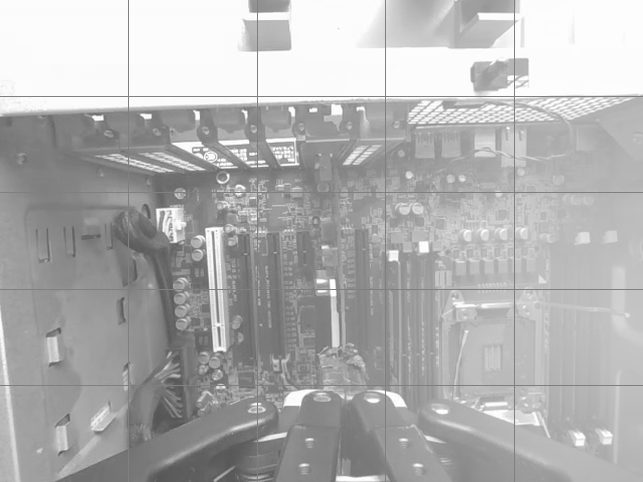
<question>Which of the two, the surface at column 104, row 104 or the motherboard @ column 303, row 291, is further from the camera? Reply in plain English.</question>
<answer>The motherboard @ column 303, row 291, I'd say.</answer>
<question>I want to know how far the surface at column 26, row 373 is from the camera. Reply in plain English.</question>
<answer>It's roughly 0.147 metres from the lens.</answer>
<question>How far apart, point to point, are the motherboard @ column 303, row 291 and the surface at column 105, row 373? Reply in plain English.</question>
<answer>I get 0.133 metres.</answer>
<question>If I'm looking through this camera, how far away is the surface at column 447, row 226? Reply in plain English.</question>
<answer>Close to 0.284 metres.</answer>
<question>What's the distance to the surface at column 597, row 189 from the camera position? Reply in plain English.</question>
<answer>I'd say 0.285 metres.</answer>
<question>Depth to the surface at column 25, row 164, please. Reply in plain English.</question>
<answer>Close to 0.151 metres.</answer>
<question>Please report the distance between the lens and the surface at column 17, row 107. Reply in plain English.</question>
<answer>It's about 0.126 metres away.</answer>
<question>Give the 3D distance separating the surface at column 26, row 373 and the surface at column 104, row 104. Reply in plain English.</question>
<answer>Roughly 0.104 metres in a straight line.</answer>
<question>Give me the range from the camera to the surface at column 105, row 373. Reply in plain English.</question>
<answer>The camera is 0.201 metres from the surface at column 105, row 373.</answer>
